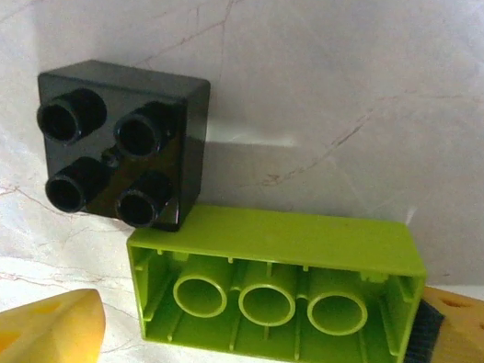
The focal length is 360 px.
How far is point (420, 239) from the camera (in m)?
0.094
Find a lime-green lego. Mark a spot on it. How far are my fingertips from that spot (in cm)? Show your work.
Where the fingertips would meet: pixel (249, 307), depth ≈ 9.3 cm
Lime-green lego: pixel (291, 287), depth ≈ 8.3 cm
Ahead = object depth − fingertip depth = 8.3 − 9.3 = -1.0 cm
Right of the fingertips ≈ 1.0 cm
Down from the fingertips ≈ -0.8 cm
Total distance = √(ahead² + right² + down²) = √((-1.0)² + 1.0² + (-0.8)²) = 1.6 cm
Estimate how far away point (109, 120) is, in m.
0.075
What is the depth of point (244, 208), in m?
0.097
